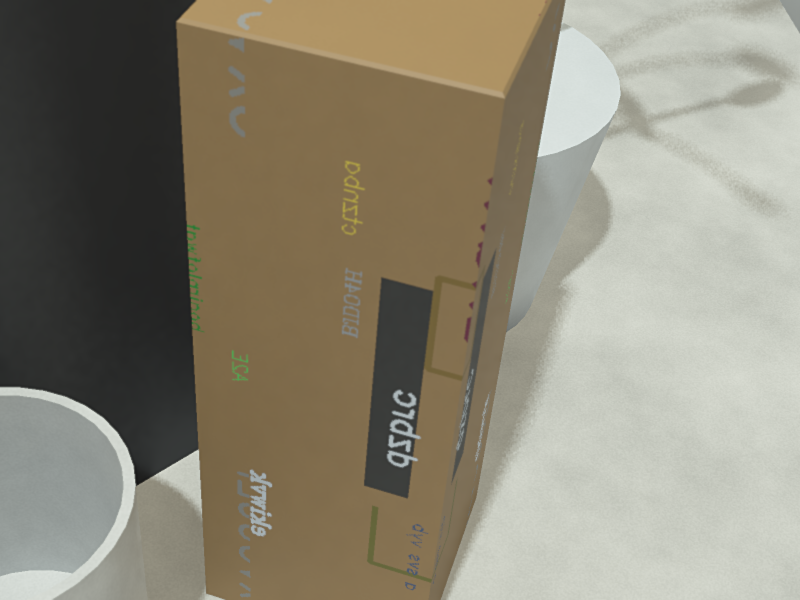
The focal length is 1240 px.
Prompt: What is the true 3D distance from the spot at (102,240) to the spot at (548,104)?
Response: 172 millimeters

Prompt: What is the true 3D distance from the spot at (193,159) to the spot at (26,283)?
Response: 86 millimeters

Prompt: What is the true 3D distance from the spot at (482,479) to the spot at (476,43)?
Response: 218 millimeters

Prompt: I'd like the distance from the camera to the spot at (548,104).
Response: 445 millimeters

